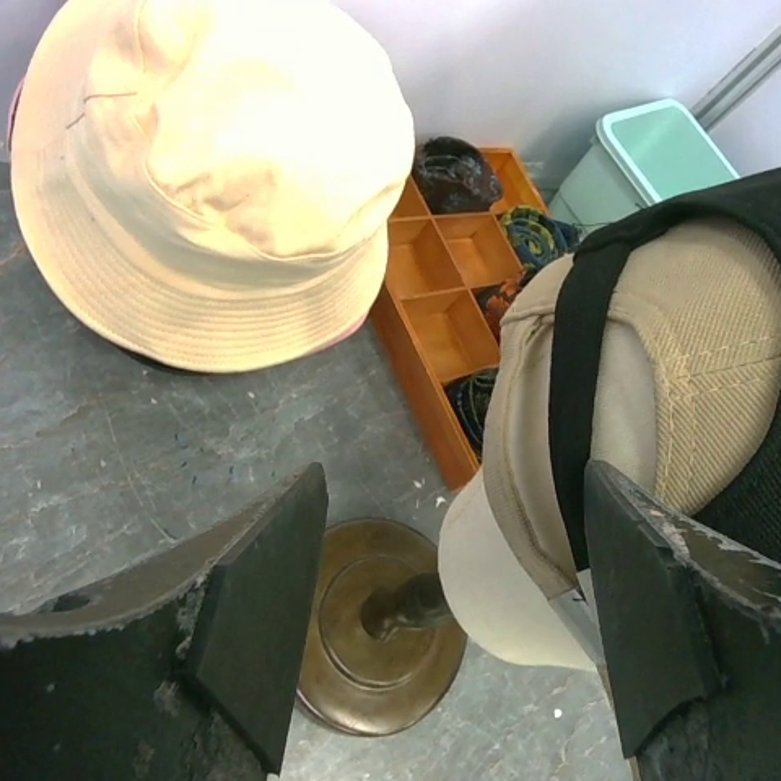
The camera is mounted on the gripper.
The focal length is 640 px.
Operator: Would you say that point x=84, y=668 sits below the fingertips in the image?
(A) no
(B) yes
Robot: (B) yes
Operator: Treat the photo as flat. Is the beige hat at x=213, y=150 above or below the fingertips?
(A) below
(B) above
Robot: (B) above
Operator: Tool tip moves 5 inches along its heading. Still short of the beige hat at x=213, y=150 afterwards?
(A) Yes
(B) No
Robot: (A) Yes
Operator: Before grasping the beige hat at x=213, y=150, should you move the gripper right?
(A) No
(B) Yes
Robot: (A) No
